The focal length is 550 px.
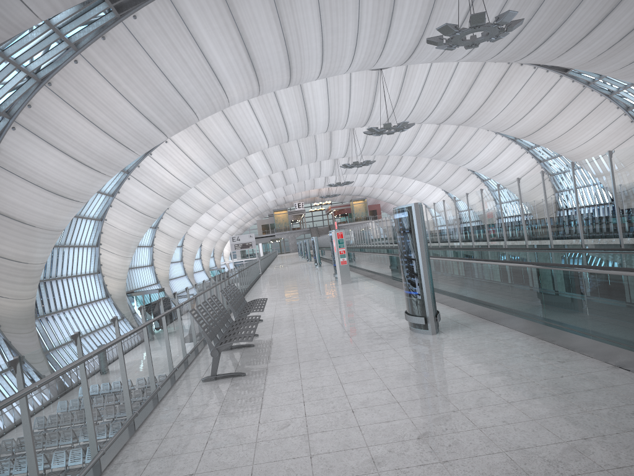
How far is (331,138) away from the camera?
209ft

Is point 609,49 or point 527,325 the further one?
point 609,49

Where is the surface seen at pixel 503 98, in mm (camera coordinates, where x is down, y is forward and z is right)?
(-11913, 47058, 15946)

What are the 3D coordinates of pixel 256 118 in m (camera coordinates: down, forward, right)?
(-9.75, 44.91, -4.94)

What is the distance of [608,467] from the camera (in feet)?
10.4

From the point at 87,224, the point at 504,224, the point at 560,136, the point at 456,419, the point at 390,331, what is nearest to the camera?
the point at 456,419

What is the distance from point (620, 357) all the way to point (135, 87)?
85.9ft

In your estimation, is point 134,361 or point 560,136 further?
point 560,136

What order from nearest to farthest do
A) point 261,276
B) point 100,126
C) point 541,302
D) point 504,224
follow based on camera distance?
point 541,302 → point 504,224 → point 100,126 → point 261,276

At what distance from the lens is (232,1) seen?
2500cm

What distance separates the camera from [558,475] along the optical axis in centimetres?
316

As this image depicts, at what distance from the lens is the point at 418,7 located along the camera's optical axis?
2802 cm

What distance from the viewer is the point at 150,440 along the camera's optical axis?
477 cm

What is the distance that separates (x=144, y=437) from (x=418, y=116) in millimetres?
48475

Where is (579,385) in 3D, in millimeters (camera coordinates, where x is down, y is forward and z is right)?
(1260, 4686, 2238)

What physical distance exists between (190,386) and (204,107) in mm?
26992

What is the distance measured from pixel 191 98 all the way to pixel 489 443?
2851 cm

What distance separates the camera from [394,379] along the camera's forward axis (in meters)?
5.71

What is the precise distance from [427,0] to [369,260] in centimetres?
1528

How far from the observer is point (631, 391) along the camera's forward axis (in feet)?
14.4

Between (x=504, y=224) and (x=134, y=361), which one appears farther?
(x=504, y=224)

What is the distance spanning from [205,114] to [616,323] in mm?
30612

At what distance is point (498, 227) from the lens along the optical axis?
1161 centimetres
